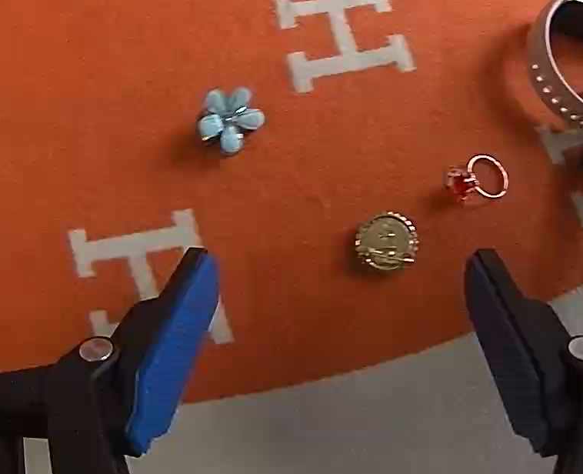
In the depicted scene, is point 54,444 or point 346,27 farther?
point 346,27

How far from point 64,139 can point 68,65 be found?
1.29 inches

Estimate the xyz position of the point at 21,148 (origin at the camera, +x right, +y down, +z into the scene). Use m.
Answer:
(-0.106, -0.028, 0.160)

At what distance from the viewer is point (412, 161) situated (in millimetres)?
159

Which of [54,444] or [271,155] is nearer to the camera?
[54,444]

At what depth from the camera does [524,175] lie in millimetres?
157

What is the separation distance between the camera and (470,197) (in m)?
0.16

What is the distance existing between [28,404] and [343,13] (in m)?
0.17

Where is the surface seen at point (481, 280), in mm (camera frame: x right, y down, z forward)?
(43, 12, 104)

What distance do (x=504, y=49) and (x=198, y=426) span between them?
182 mm

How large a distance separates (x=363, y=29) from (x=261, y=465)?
0.16 m

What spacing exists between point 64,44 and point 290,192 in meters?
0.11

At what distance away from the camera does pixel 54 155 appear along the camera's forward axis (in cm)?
16.0

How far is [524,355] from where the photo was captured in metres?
0.08

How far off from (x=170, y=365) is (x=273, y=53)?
0.12 m

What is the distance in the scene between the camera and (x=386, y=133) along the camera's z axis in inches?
6.32

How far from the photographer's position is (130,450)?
0.07 m

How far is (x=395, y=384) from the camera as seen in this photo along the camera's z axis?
0.476ft

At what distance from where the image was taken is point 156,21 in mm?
170

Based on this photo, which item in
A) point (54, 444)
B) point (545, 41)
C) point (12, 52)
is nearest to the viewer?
point (54, 444)

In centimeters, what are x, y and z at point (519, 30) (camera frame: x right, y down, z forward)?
(9.7, -8.4, 16.9)

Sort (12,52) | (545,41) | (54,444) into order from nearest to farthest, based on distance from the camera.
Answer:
(54,444) → (545,41) → (12,52)
